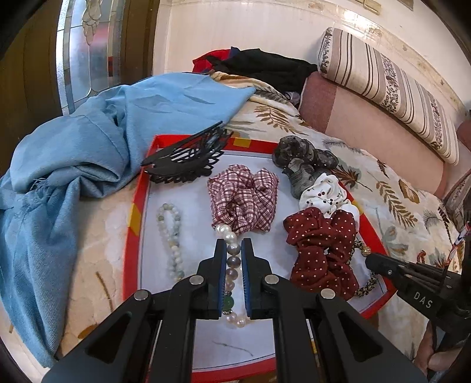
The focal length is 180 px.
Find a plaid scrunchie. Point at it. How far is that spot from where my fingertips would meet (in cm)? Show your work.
Where the fingertips would meet: pixel (234, 244), depth: about 13.1 cm
Plaid scrunchie: pixel (243, 197), depth: about 15.7 cm
Forward = object depth - fingertip depth = 15.7 - 13.1 = 2.6 cm
Right of the fingertips: about 0.8 cm
Down from the fingertips: about -3.5 cm
Total distance = sqrt(forward^2 + right^2 + down^2) = sqrt(2.6^2 + 0.8^2 + (-3.5)^2) = 4.4 cm
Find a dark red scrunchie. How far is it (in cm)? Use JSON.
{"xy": [313, 233], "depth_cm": 14.3}
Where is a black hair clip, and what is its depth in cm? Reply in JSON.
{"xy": [192, 157], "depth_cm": 19.3}
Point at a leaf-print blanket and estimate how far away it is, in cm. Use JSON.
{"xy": [267, 118], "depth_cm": 42.5}
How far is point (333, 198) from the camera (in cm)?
18.3
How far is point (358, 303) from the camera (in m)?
0.134
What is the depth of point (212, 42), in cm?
67.4
